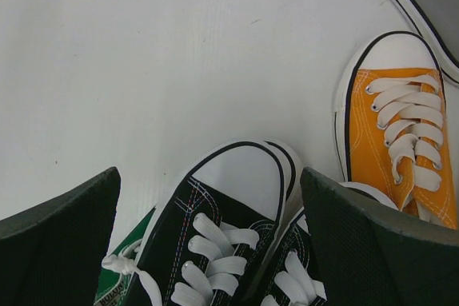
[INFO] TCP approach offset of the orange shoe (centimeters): 8.9
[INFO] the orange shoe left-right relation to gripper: right
